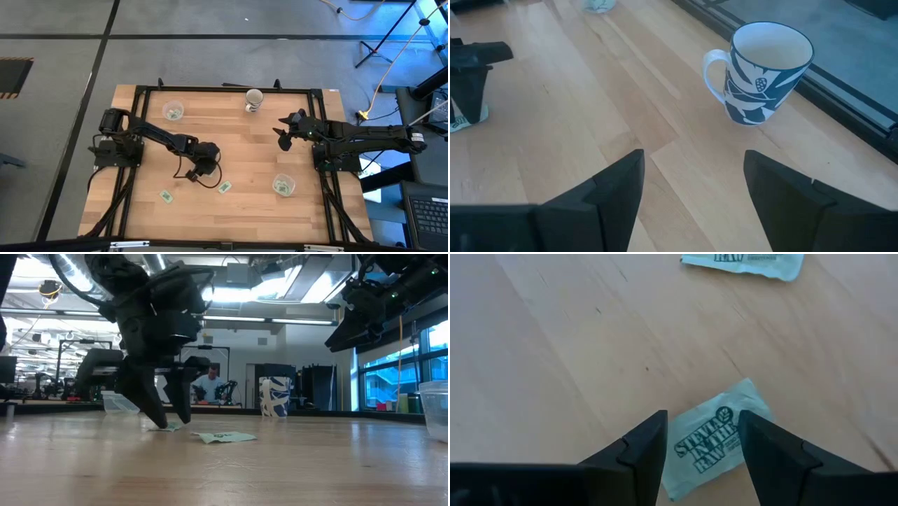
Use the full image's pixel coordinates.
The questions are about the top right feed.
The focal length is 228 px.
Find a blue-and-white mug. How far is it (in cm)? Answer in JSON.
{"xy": [766, 70], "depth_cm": 22.0}
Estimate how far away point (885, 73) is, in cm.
170.4
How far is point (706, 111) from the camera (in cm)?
32.7
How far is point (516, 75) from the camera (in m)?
0.369
